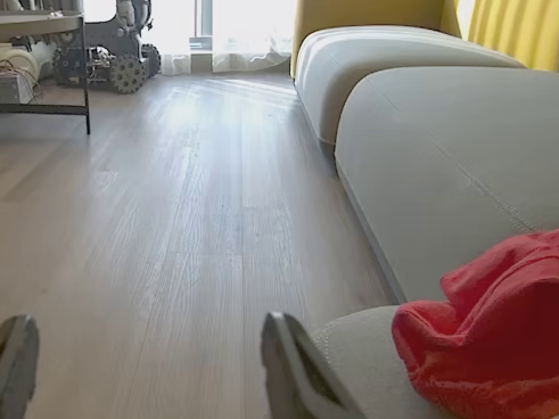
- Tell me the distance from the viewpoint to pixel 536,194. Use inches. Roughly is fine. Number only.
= 32
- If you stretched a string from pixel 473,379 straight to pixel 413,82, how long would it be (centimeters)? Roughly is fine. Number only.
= 126
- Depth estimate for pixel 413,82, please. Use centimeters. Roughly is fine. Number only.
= 153
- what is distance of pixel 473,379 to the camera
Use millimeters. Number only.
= 344
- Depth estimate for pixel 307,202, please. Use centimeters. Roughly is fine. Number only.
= 179
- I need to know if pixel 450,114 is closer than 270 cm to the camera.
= Yes
